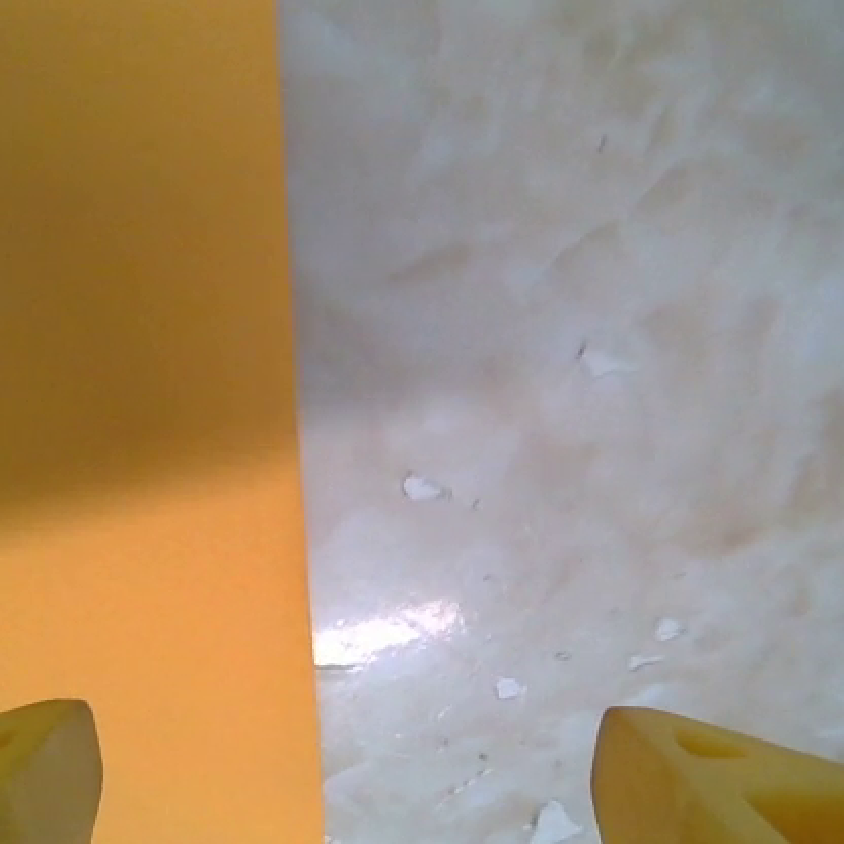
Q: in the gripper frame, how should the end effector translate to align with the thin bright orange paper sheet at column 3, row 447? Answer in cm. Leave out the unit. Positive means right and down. [-6.0, -1.2]
